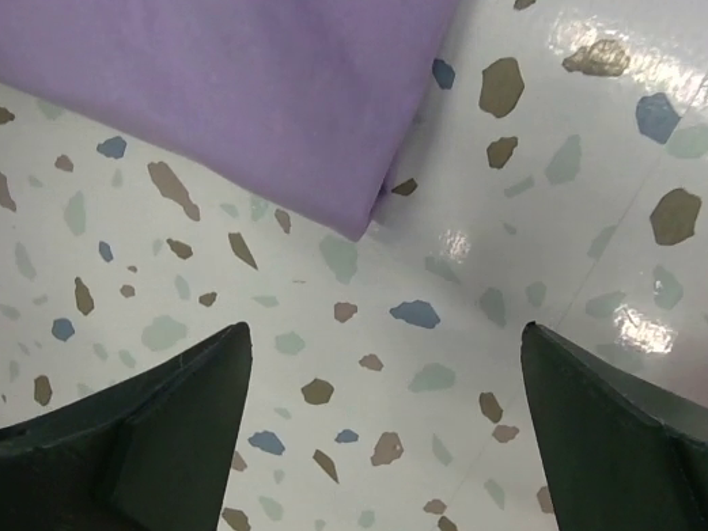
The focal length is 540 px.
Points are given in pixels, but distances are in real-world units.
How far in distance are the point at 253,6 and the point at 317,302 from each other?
112mm

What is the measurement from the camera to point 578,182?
0.175 m

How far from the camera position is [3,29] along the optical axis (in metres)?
0.228

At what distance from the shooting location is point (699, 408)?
8.4cm

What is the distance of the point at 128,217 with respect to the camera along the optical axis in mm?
245

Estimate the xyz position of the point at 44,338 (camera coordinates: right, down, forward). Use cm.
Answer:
(-16.1, 3.8, 28.7)

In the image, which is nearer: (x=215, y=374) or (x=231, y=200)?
(x=215, y=374)

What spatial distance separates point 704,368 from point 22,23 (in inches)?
11.48

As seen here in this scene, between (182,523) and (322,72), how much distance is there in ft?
0.470

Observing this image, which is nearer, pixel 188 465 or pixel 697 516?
pixel 697 516

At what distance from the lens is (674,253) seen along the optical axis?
17.0 centimetres

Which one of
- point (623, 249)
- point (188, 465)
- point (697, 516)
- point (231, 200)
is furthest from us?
point (231, 200)

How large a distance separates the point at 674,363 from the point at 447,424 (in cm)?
8.9

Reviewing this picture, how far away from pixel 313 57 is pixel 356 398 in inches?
5.38

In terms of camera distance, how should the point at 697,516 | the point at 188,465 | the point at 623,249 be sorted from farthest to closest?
the point at 623,249, the point at 188,465, the point at 697,516

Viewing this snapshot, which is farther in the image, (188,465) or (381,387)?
(381,387)

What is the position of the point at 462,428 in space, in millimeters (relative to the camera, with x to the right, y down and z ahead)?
(45, 67, 216)

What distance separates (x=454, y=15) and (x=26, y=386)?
0.950 feet

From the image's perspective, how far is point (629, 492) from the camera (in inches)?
3.11

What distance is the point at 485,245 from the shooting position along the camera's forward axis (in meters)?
0.192

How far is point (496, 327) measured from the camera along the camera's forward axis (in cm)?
19.9

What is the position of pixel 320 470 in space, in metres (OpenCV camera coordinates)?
(-0.016, 0.095, 0.248)

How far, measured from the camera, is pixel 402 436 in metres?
0.227
